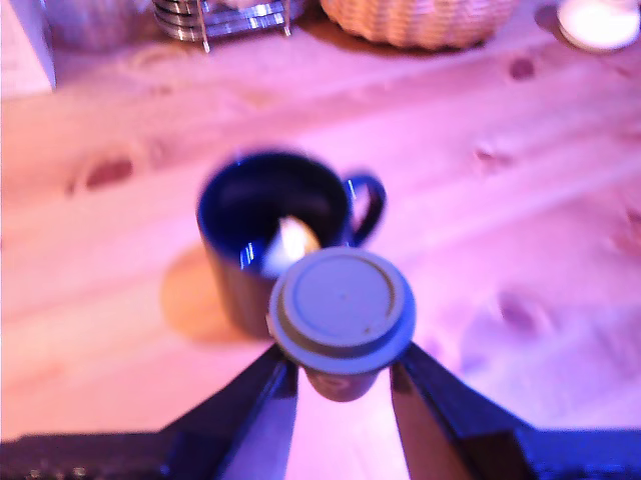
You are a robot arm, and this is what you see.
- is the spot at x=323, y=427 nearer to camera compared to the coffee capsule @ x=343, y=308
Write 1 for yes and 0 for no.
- 0
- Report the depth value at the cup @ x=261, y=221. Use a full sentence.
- The cup @ x=261, y=221 has a depth from the camera of 12.0 inches.
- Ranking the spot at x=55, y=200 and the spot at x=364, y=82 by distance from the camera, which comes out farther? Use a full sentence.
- When the spot at x=55, y=200 and the spot at x=364, y=82 are compared by camera distance, the farther is the spot at x=364, y=82.
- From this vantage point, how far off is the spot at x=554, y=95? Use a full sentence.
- From where the picture was taken, the spot at x=554, y=95 is about 17.8 inches away.
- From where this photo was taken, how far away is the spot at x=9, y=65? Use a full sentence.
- Measured from the camera, the spot at x=9, y=65 is 14.9 inches away.
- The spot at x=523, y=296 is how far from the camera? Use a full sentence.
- The spot at x=523, y=296 lies at roughly 12.8 inches from the camera.
